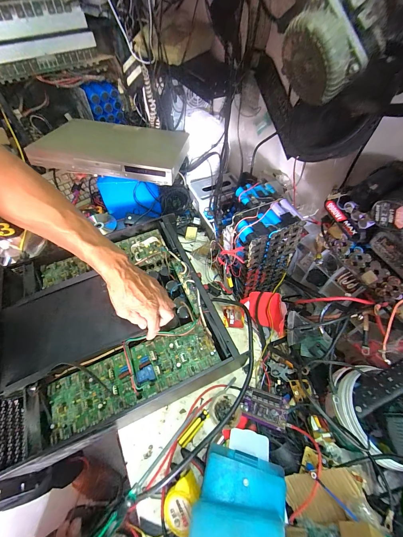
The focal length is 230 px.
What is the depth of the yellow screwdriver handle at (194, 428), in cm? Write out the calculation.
Endpoints: (207, 411), (180, 446)
Real span ≈ 9.2 cm
Apparent span = √((207 - 180)² + (446 - 411)²) = 44 px
Distance from the camera = focal length · real span / apparent span = 230 · 9.2 / 44 = 48.1 cm
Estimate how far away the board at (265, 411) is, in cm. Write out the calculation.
Endpoints: (242, 400), (287, 417)
Real span ≈ 9.9 cm
Apparent span = √((287 - 242)² + (417 - 400)²) = 48 px
Distance from the camera = focal length · real span / apparent span = 230 · 9.9 / 48 = 47.4 cm
